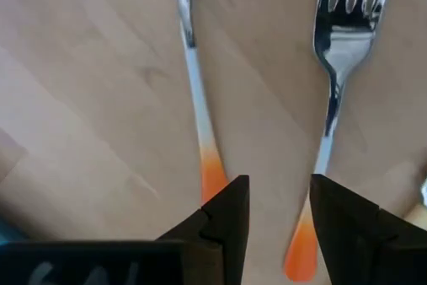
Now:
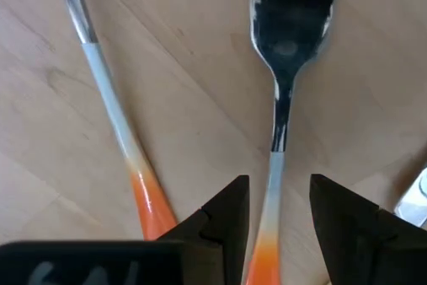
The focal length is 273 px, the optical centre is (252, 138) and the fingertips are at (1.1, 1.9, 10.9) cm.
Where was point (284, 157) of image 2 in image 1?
[333, 145]
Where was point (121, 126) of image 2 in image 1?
[201, 115]
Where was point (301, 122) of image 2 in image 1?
[349, 116]
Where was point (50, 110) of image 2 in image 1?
[142, 102]
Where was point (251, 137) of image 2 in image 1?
[306, 128]
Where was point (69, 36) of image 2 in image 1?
[170, 44]
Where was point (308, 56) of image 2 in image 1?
[357, 62]
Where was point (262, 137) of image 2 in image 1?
[315, 127]
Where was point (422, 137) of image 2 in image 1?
out of view
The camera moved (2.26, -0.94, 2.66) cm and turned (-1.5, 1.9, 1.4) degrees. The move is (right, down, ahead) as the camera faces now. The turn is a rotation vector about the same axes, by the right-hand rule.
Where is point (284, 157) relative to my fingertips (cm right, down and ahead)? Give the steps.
Match in image 1: (333, 145)
Lens distortion: small
Corrected for the turn = (333, 145) rotated by (1.5, -1.9, -1.4) degrees = (323, 136)
Shift in x = 323 − 284 = 39 px
Pixels from centre = 323 − 252 = 71 px
Depth = (focal length × move right − pixels from centre × move ahead) / shift = (273 × 2.26 − 71 × 2.66) / 39 = (616.98 − 188.86) / 39 = 428.12 / 39 = 11.0 cm
Right of the camera = (x − centre x) × depth / focal length = (284 − 252) × 11.0 / 273 = 1.3 cm
Down from the camera = (y − centre y) × depth / focal length = (157 − 138) × 11.0 / 273 = 0.8 cm
Offset = (right, down, depth) − fingertips = (1.3, 0.8, 11.0) − (1.1, 1.9, 10.9) = (0.2, -1.1, 0.1) cm
Would closing now pinch that exact spot? yes
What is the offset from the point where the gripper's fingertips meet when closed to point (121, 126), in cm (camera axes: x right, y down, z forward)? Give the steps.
Match in image 1: (201, 115)
Lens distortion: small
Corrected for the turn = (201, 115) rotated by (1.5, -1.9, -1.4) degrees = (191, 109)
Shift in x = 191 − 121 = 70 px
Pixels from centre = 191 − 252 = -61 px
Depth = (focal length × move right − pixels from centre × move ahead) / shift = (273 × 2.26 − (-61) × 2.66) / 70 = (616.98 − (-162.26)) / 70 = 779.24 / 70 = 11.1 cm
Right of the camera = (x − centre x) × depth / focal length = (121 − 252) × 11.1 / 273 = -5.3 cm
Down from the camera = (y − centre y) × depth / focal length = (126 − 138) × 11.1 / 273 = -0.5 cm
Offset = (right, down, depth) − fingertips = (-5.3, -0.5, 11.1) − (1.1, 1.9, 10.9) = (-6.4, -2.4, 0.2) cm
Would closing now pinch that exact spot? no
